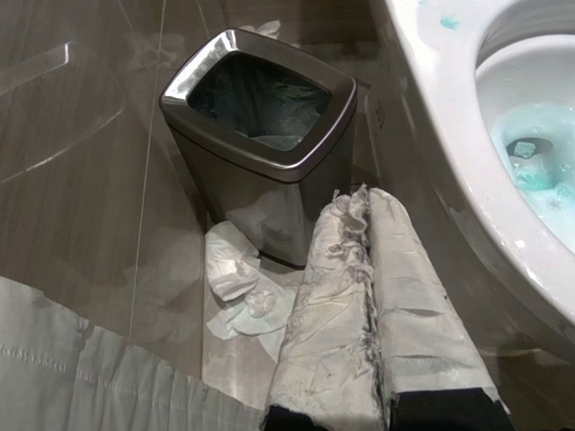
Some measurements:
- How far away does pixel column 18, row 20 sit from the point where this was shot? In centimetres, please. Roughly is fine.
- From where the picture was taken, pixel column 18, row 20 is about 39 cm away.
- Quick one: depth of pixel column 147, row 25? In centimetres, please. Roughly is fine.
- The distance between the lens and pixel column 147, row 25 is 68 cm.
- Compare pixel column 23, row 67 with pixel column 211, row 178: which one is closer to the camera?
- Out of pixel column 23, row 67 and pixel column 211, row 178, closest to the camera is pixel column 23, row 67.
